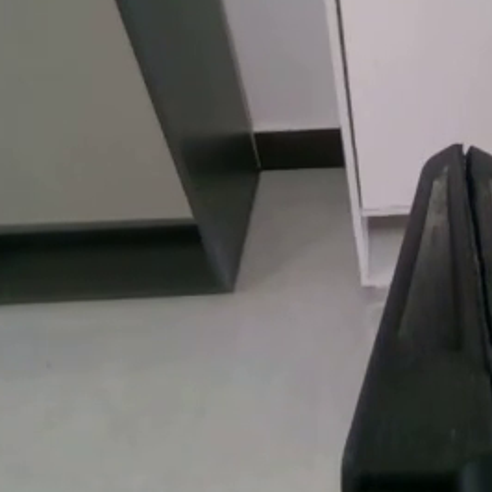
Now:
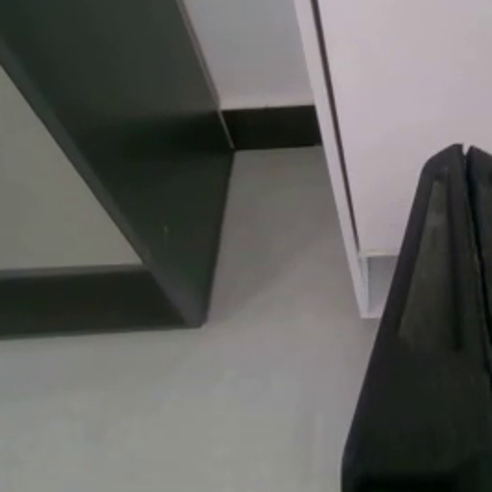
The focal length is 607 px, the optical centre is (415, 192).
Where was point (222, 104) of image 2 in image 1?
[255, 127]
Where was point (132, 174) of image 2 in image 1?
[193, 145]
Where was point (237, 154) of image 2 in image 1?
[263, 173]
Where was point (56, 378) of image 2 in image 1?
[109, 331]
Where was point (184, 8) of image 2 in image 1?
[233, 46]
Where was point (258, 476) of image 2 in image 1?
[274, 400]
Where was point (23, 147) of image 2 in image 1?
[125, 105]
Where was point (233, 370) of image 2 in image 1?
[256, 325]
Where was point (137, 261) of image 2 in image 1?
[189, 218]
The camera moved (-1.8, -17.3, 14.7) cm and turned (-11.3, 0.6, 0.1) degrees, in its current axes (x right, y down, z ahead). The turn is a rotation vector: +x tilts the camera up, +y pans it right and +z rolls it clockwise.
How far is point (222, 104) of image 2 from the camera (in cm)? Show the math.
Match in image 1: (255, 127)
Lens distortion: small
With the camera's turn undone = (255, 127) rotated by (11.3, -0.6, -0.1) degrees = (241, 2)
Shift in y = 2 - 104 = -102 px
Pixels from centre = 2 - 192 = -190 px
Depth = (focal length * move down - pixels from centre * move ahead) / shift = (607 * (-17.3) - (-190) * 14.7) / (-102) = (-10501.1 - (-2793)) / (-102) = -7708.1 / (-102) = 75.6 cm
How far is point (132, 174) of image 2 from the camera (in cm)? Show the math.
Match in image 1: (193, 145)
Lens distortion: small
With the camera's turn undone = (193, 145) rotated by (11.3, -0.6, -0.1) degrees = (177, 21)
Shift in y = 21 - 174 = -153 px
Pixels from centre = 21 - 192 = -171 px
Depth = (focal length * move down - pixels from centre * move ahead) / shift = (607 * (-17.3) - (-171) * 14.7) / (-153) = (-10501.1 - (-2513.7)) / (-153) = -7987.4 / (-153) = 52.2 cm
